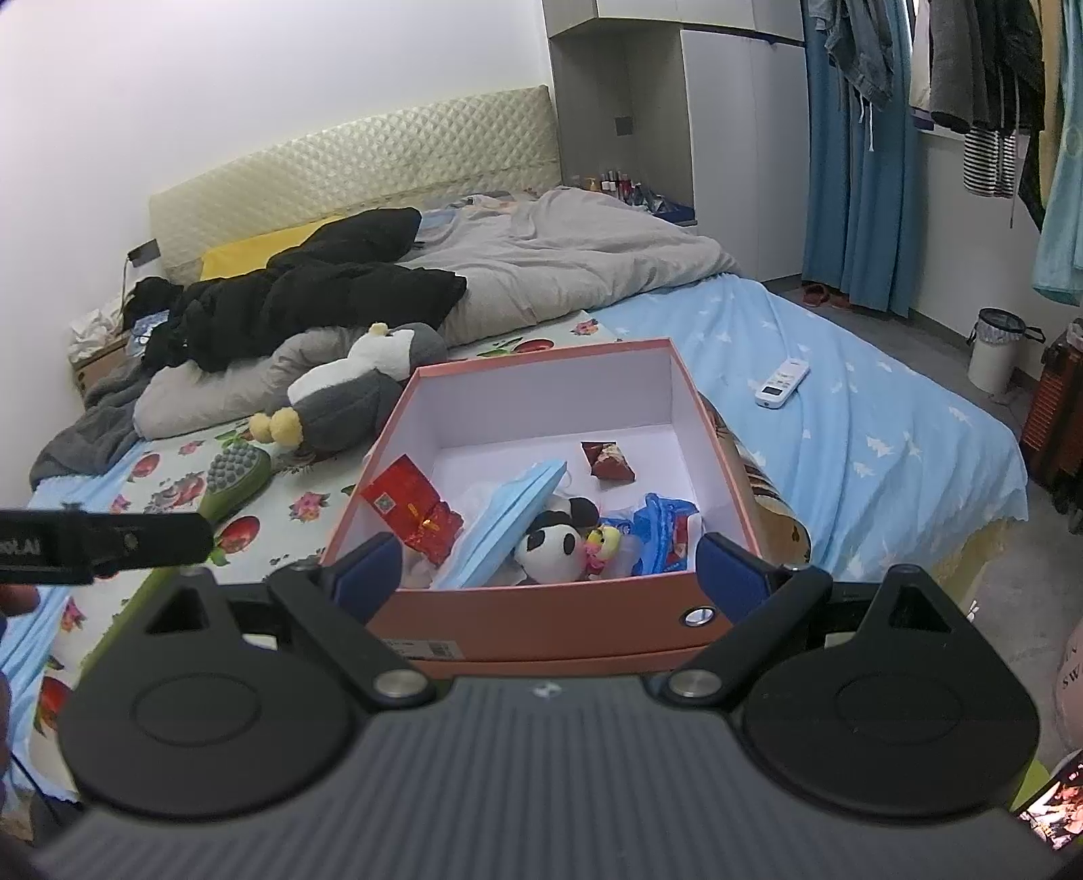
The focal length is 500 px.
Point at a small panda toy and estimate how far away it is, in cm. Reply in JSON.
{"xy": [550, 551], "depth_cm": 40.4}
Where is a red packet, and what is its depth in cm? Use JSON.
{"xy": [404, 496], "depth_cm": 43.2}
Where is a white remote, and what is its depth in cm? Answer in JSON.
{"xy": [787, 377], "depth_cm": 66.0}
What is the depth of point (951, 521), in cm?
44.8
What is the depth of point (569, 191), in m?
1.419
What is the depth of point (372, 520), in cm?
42.4
